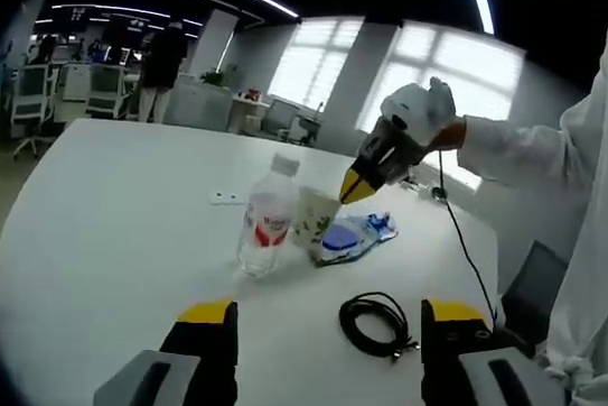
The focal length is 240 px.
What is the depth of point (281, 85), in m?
4.039
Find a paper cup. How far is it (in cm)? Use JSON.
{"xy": [318, 208], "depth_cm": 32.0}
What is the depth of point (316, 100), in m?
3.505
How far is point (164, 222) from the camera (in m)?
0.318
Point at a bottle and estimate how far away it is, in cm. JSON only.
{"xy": [273, 195], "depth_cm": 26.9}
